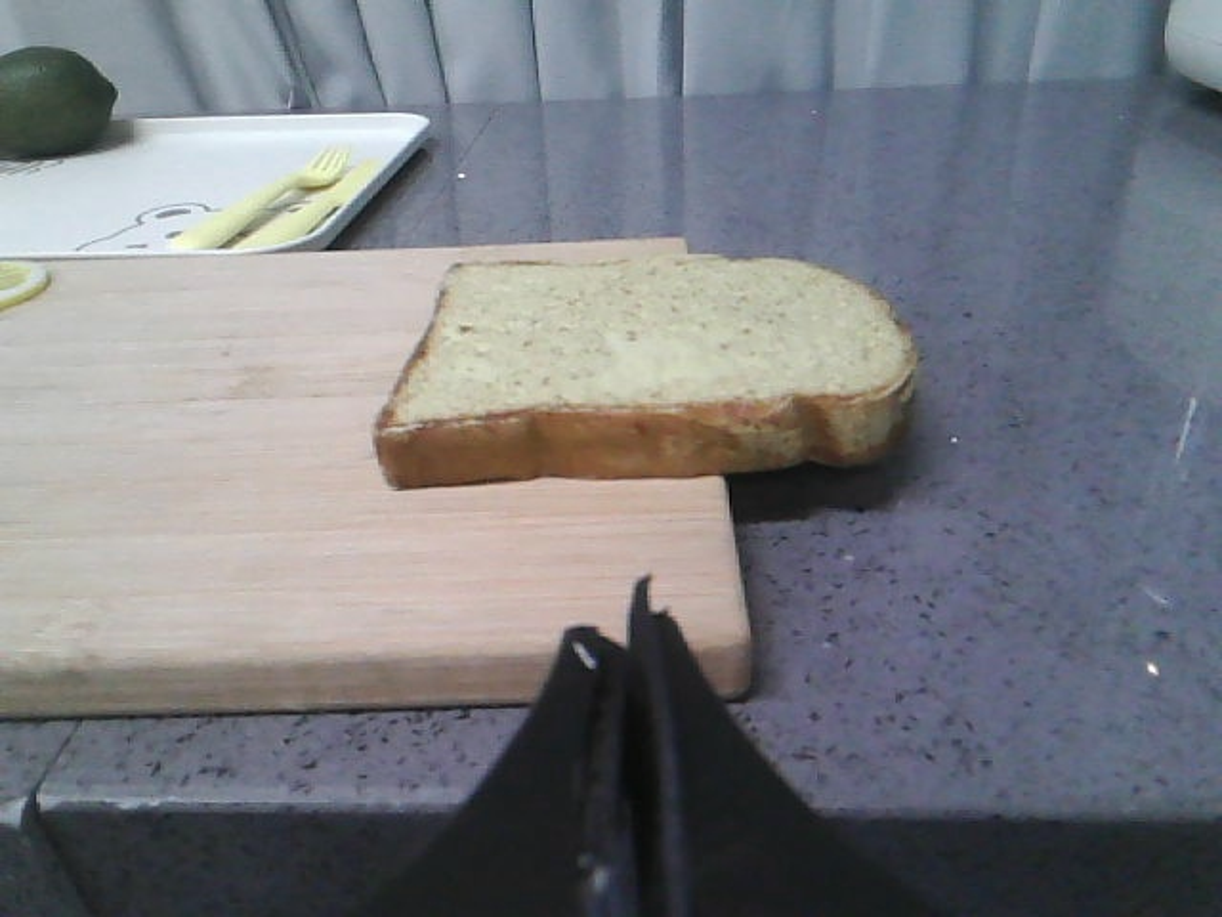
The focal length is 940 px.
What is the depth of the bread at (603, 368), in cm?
25.6
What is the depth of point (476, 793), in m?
0.078
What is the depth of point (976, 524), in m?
0.245
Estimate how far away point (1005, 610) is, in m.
0.216
